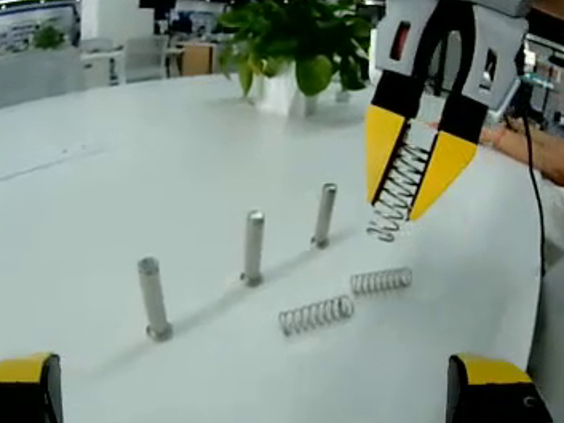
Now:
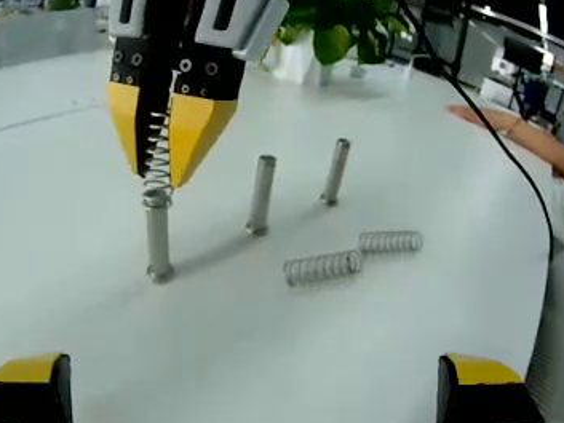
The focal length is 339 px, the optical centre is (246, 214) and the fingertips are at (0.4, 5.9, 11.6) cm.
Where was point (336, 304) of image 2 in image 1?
[330, 349]
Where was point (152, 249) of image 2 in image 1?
[149, 311]
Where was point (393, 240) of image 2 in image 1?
[383, 279]
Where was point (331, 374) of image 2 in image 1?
[328, 417]
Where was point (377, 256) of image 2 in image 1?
[368, 296]
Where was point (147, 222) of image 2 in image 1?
[142, 287]
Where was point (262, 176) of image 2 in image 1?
[252, 232]
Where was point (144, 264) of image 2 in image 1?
[143, 324]
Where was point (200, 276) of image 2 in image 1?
[198, 332]
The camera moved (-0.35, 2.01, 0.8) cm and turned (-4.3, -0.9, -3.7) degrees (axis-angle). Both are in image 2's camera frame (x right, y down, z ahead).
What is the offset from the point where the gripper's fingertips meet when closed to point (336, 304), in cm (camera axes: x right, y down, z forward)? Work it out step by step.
Same point in image 1: (330, 349)
Lens distortion: too large to triangulate
Depth by eye ≈ 20.1 cm
Right of the camera ≈ 5.6 cm
Down from the camera ≈ 5.6 cm
From the fingertips = (right, down, depth) - fingertips = (5.6, 5.6, 20.1) - (0.4, 5.9, 11.6) = (5.2, -0.3, 8.5) cm
Between the fingers? no
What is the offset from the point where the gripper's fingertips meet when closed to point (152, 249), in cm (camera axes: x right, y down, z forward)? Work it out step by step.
Same point in image 1: (149, 311)
Lens distortion: too large to triangulate
Depth by eye ≈ 18.4 cm
Right of the camera ≈ -5.3 cm
Down from the camera ≈ 2.0 cm
From the fingertips = (right, down, depth) - fingertips = (-5.3, 2.0, 18.4) - (0.4, 5.9, 11.6) = (-5.7, -3.9, 6.8) cm
Between the fingers? no
